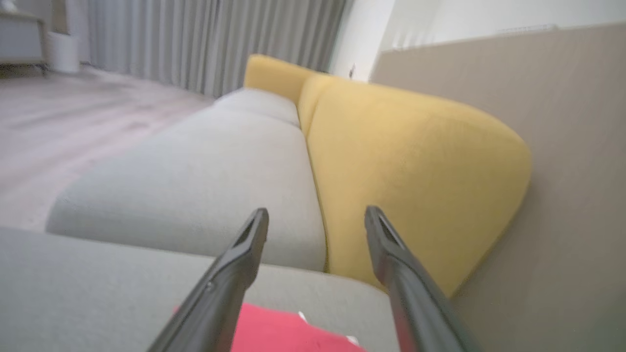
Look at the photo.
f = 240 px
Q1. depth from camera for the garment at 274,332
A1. 21.0 cm

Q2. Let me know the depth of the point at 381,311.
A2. 38.3 cm

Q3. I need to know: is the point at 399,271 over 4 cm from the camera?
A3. Yes

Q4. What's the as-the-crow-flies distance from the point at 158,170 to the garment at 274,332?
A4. 49.0 cm

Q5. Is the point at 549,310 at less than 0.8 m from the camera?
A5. Yes

